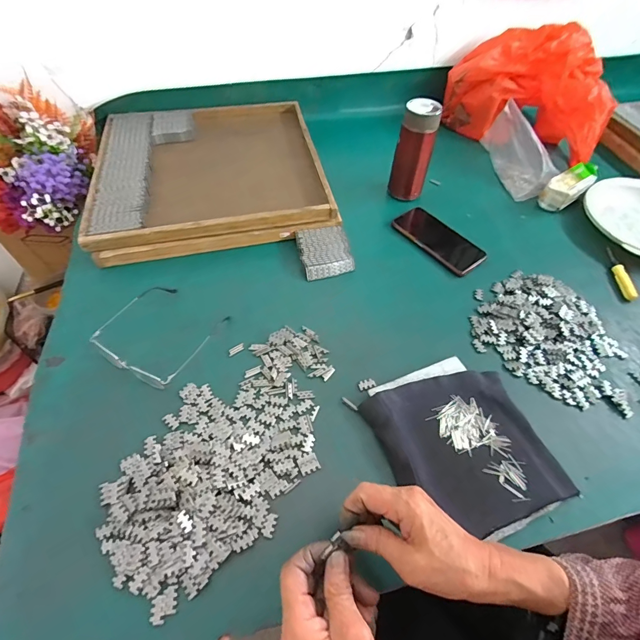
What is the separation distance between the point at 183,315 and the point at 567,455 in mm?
519

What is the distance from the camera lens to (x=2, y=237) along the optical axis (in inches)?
30.95

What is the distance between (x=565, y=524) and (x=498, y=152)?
69.1cm

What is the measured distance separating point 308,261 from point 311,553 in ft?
1.31

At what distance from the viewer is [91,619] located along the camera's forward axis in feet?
1.11

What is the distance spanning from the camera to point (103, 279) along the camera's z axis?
0.58m

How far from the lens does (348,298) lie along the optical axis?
0.58 m

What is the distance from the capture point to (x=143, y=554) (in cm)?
36.4

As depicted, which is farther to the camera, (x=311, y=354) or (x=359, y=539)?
(x=311, y=354)

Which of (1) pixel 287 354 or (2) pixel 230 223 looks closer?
(1) pixel 287 354

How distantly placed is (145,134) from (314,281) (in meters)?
0.47

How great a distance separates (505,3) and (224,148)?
667 mm

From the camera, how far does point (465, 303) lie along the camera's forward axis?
22.94 inches

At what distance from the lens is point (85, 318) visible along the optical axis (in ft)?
1.77

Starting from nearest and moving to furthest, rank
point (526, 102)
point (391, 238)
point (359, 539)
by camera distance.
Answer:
point (359, 539) → point (391, 238) → point (526, 102)

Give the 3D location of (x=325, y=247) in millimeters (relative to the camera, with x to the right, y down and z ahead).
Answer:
(8, -117, 614)

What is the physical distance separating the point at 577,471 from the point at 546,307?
0.23 meters

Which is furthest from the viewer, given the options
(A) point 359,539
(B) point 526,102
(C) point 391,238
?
(B) point 526,102

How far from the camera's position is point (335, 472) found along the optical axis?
16.73 inches

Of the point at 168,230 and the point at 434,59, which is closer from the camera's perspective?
the point at 168,230

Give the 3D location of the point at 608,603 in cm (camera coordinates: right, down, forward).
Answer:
(21.4, 21.1, 28.3)

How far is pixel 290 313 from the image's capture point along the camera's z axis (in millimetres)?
556

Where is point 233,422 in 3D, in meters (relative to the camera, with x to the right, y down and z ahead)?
(-0.104, 0.122, 0.455)
